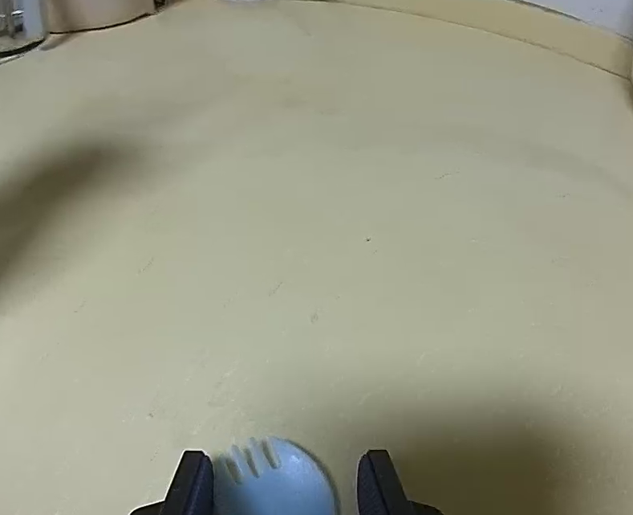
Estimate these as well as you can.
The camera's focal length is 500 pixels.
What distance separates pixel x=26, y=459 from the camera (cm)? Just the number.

12.1

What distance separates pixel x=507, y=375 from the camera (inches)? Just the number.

6.1

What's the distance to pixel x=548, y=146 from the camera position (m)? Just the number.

0.283

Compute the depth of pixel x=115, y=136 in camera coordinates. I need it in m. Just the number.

0.271

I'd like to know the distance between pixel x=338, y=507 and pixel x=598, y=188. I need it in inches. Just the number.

9.2

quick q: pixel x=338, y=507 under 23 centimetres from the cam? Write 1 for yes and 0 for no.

1

